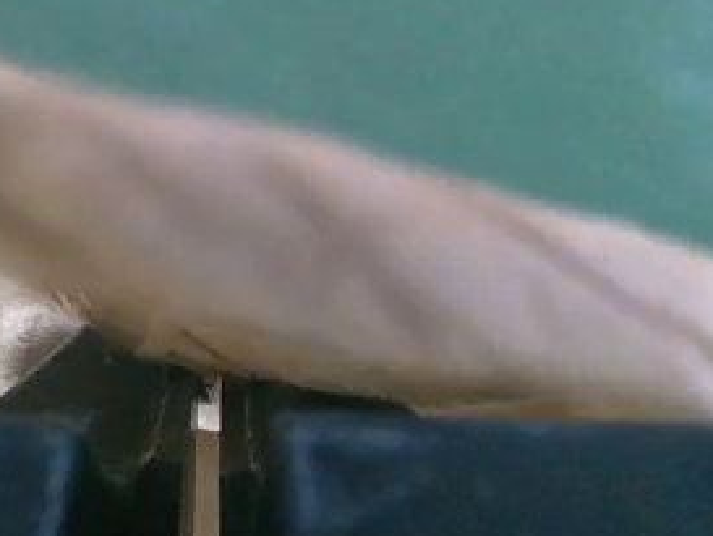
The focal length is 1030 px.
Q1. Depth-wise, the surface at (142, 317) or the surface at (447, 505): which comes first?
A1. That's the surface at (447, 505).

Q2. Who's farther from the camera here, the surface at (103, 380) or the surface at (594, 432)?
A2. I think the surface at (103, 380).

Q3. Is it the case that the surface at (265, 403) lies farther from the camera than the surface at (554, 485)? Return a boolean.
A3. True

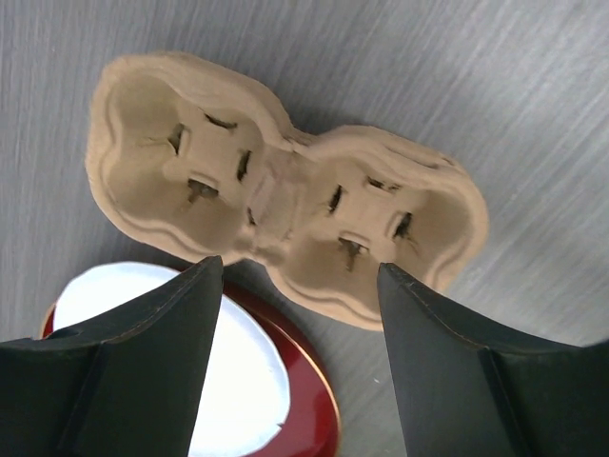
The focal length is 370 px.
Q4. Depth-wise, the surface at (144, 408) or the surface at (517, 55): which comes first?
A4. That's the surface at (144, 408).

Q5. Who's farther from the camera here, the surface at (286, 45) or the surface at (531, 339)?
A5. I think the surface at (286, 45).

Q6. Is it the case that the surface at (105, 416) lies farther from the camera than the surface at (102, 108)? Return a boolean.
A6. False

